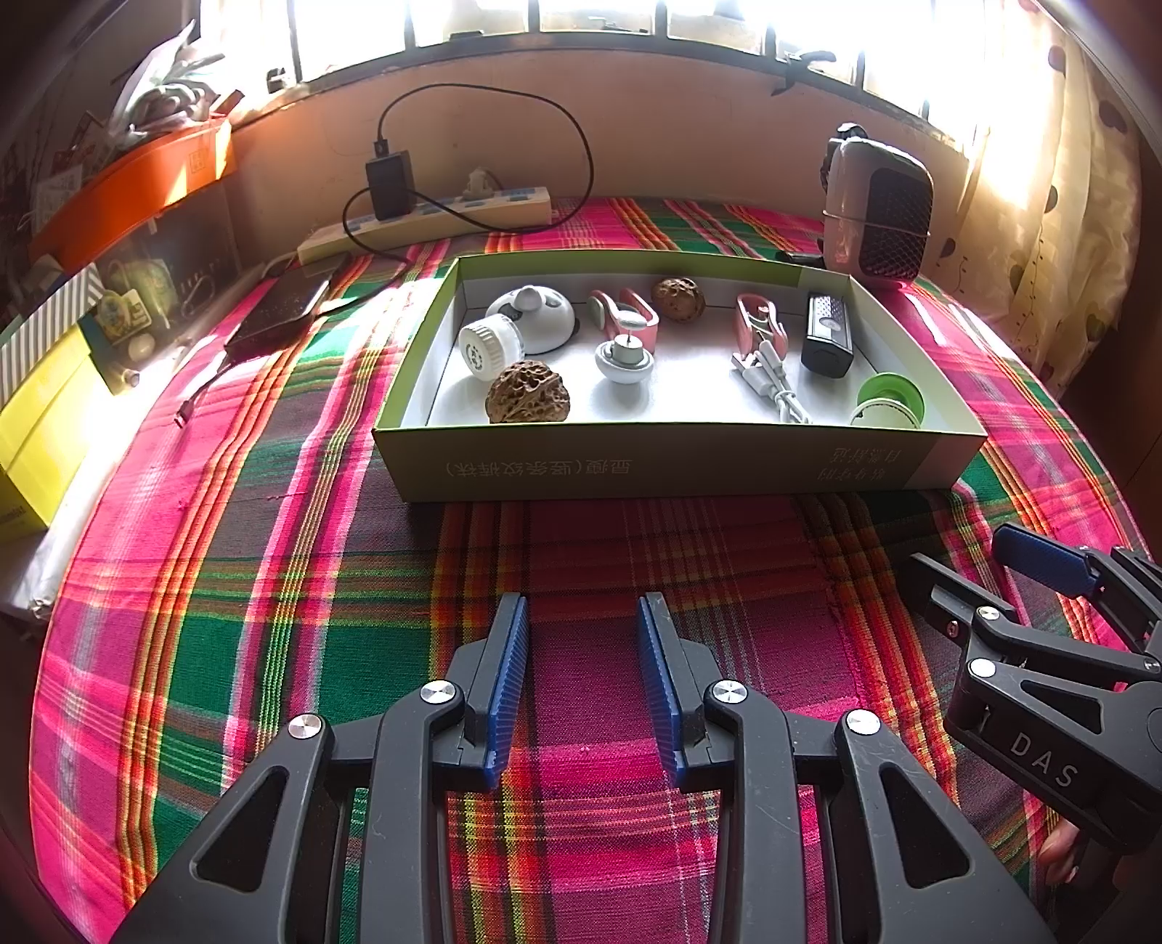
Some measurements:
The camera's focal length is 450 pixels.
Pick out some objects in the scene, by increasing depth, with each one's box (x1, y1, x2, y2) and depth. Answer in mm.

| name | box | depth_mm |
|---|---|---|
| green cardboard box | [373, 250, 986, 501] | 127 |
| brown walnut | [484, 360, 570, 423] | 152 |
| green round container | [857, 372, 925, 423] | 155 |
| white round plastic device | [458, 314, 525, 382] | 177 |
| white round plastic device | [595, 334, 654, 385] | 183 |
| black rectangular device | [801, 294, 853, 378] | 188 |
| white cable | [731, 341, 812, 424] | 191 |
| white round plastic device | [486, 285, 577, 355] | 204 |
| pink plastic clip | [735, 293, 789, 360] | 211 |
| brown walnut | [651, 277, 706, 322] | 212 |
| black portable speaker | [821, 125, 933, 287] | 235 |
| black rectangular device | [224, 253, 349, 364] | 242 |
| black power adapter | [365, 140, 415, 221] | 314 |
| white power strip | [297, 187, 551, 264] | 343 |

